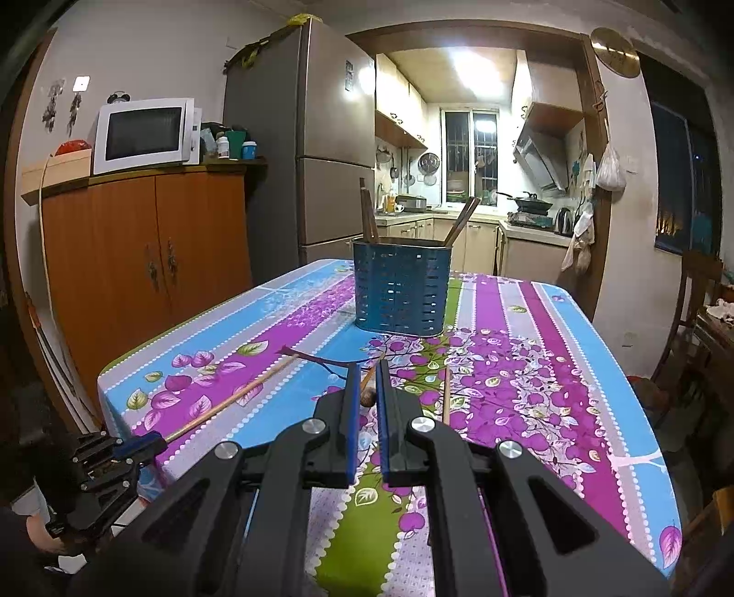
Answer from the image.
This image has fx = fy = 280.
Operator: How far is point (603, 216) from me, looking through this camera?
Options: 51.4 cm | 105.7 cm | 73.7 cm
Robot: 105.7 cm
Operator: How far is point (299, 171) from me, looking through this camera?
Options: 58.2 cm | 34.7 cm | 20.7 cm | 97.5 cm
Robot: 97.5 cm
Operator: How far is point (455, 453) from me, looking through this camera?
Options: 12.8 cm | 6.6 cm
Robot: 6.6 cm
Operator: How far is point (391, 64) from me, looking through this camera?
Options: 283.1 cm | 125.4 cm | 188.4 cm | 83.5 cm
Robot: 188.4 cm
